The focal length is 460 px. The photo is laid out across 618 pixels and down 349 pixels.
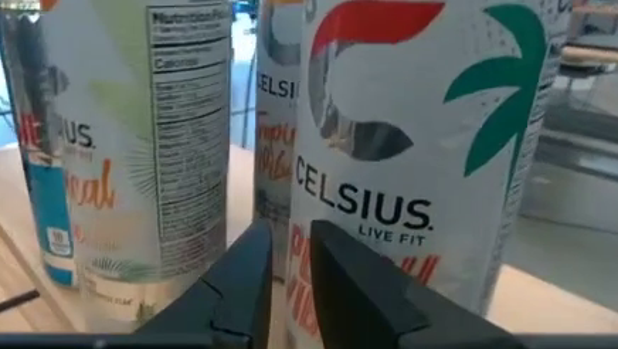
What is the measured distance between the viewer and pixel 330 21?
0.295ft

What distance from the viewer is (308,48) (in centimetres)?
9.7

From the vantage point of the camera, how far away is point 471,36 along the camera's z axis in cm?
8.3

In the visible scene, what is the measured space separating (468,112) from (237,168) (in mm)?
283

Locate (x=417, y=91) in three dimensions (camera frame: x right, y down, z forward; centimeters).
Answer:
(2.0, -1.5, 8.7)

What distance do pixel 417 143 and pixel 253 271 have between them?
0.131ft

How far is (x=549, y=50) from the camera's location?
0.296 feet

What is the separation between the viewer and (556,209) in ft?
8.402

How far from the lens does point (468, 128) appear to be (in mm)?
91

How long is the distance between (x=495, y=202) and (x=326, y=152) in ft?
0.119

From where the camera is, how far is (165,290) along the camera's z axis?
0.511 feet

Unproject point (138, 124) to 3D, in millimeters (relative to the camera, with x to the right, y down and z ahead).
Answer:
(-50, -15, 129)

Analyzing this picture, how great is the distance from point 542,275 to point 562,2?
218.7cm

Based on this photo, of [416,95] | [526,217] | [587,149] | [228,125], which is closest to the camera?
[416,95]

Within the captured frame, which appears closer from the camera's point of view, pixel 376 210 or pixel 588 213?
pixel 376 210

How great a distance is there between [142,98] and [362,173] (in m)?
0.069

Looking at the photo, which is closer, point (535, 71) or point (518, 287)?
point (535, 71)

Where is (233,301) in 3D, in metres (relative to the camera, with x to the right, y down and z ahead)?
(-0.011, 0.018, 0.067)

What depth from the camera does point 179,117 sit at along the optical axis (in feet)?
0.450

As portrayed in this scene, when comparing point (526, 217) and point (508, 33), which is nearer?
point (508, 33)

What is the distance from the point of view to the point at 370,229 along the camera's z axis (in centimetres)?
10.1

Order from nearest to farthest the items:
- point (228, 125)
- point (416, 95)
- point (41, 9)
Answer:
1. point (416, 95)
2. point (41, 9)
3. point (228, 125)

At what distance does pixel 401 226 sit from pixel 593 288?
222.0cm
